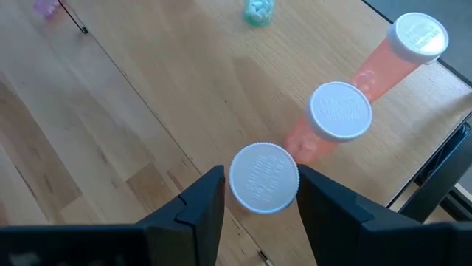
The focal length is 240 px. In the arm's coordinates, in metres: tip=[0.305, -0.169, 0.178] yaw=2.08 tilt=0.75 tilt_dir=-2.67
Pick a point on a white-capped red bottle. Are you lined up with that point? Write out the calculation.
White-capped red bottle: at (265, 177)
Where the gripper would land if lowered straight down: (263, 174)
Offset right in the picture ≈ -0.003 m
Offset up in the picture ≈ -0.007 m
Picture right, in the arm's axes = (cos(yaw), sin(yaw)) = (cos(2.08), sin(2.08)) = (-0.487, 0.873)
Picture up, in the arm's axes = (-sin(yaw), cos(yaw)) = (-0.873, -0.487)
Move = offset right × picture right + offset up × picture up = -0.003 × (-0.487, 0.873) + (-0.007) × (-0.873, -0.487) = (0.008, 0.001) m
Target = tip + move = (0.305, -0.169) + (0.008, 0.001) = (0.313, -0.168) m
Distance to move = √(0.008² + 0.001²) = 0.008 m
Lined up (within 0.02 m)? 0.008 < 0.02, so yes
